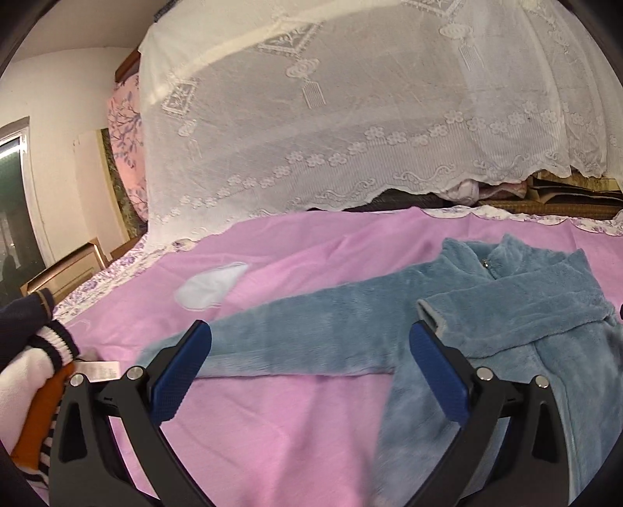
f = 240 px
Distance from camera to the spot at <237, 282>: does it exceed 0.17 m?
yes

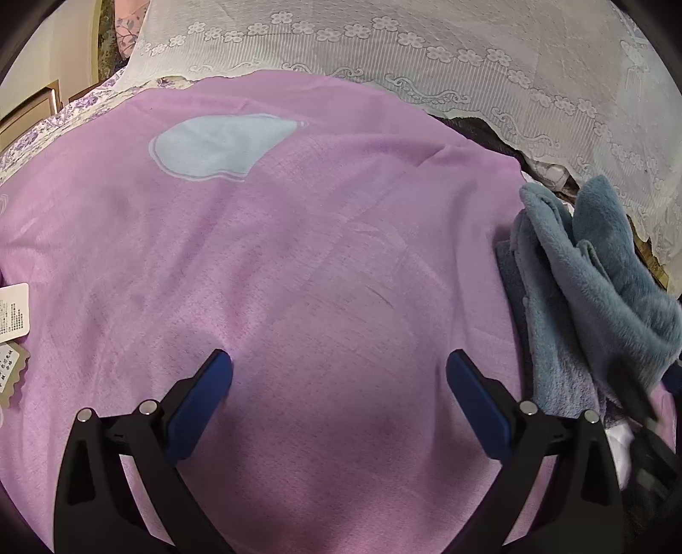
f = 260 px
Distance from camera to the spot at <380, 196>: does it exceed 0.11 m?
yes

